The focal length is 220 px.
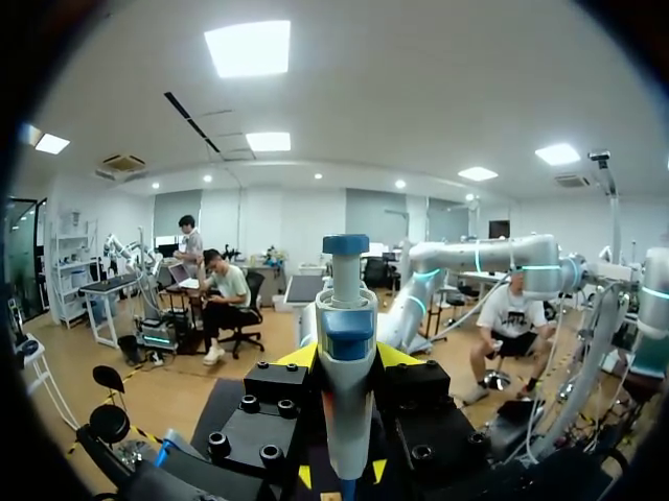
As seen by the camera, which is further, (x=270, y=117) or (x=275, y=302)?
(x=275, y=302)

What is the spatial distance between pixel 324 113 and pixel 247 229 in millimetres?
3547

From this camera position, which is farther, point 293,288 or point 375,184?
point 375,184

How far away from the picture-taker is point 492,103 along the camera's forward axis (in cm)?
136.8

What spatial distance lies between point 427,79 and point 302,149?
7.448 ft

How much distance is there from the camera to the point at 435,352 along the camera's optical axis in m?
2.333

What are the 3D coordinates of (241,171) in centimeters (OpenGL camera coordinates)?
(-195.3, 169.7, -364.9)

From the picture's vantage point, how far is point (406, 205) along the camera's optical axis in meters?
5.793

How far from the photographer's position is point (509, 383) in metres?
1.462

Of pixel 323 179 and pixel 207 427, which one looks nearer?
pixel 207 427

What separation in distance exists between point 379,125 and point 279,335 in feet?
9.720

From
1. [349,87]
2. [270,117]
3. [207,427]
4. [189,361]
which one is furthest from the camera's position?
[270,117]

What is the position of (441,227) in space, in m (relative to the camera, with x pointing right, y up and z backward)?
(2.805, 0.985, -5.975)

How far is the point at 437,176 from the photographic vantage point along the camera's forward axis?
4144 millimetres

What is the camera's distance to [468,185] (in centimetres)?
432.8

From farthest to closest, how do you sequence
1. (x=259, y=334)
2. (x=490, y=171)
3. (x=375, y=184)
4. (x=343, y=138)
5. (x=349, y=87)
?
(x=375, y=184), (x=490, y=171), (x=343, y=138), (x=259, y=334), (x=349, y=87)

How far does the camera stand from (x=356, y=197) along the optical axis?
5435mm

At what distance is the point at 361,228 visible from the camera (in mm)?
5520

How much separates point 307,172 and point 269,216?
1.491 m

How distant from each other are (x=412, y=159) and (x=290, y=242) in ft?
10.740

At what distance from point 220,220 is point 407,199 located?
491.9cm

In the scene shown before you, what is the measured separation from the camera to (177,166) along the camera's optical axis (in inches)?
114.50

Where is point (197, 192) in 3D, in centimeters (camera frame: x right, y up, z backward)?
(-373.8, 173.2, -451.7)
